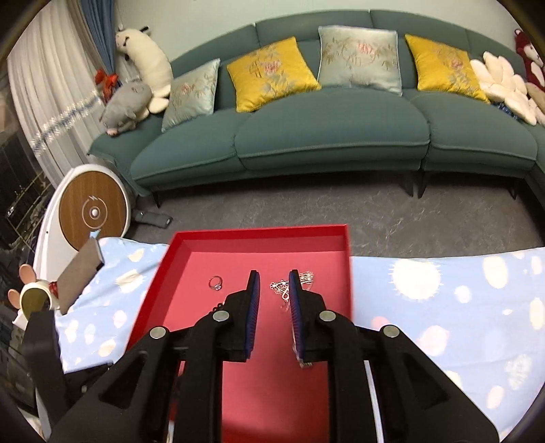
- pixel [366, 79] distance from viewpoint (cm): 72.2
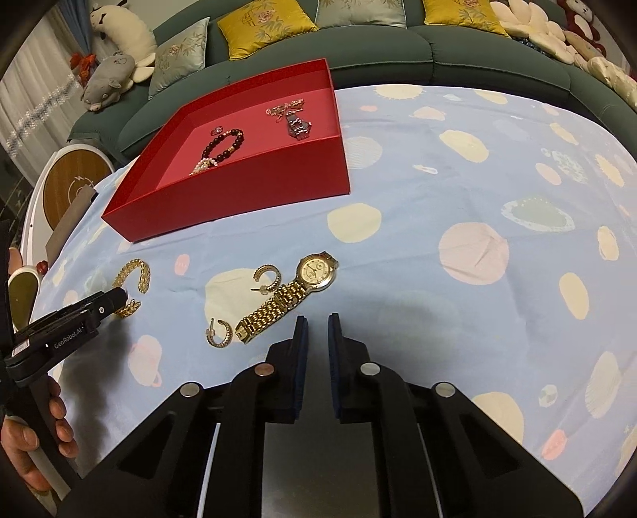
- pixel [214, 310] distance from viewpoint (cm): 14.6
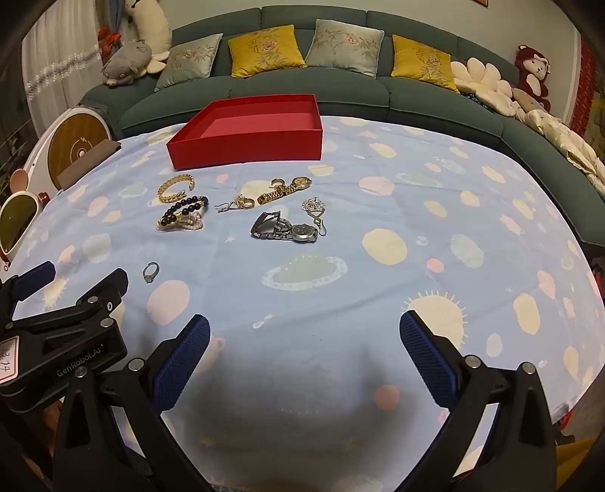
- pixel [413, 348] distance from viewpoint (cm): 9.3
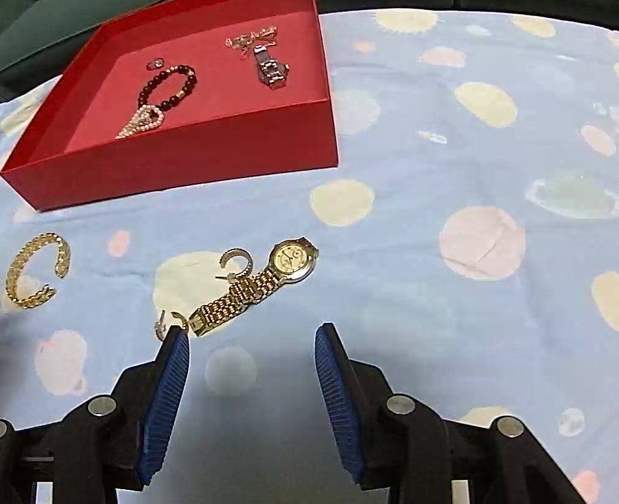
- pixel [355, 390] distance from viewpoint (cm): 8.7
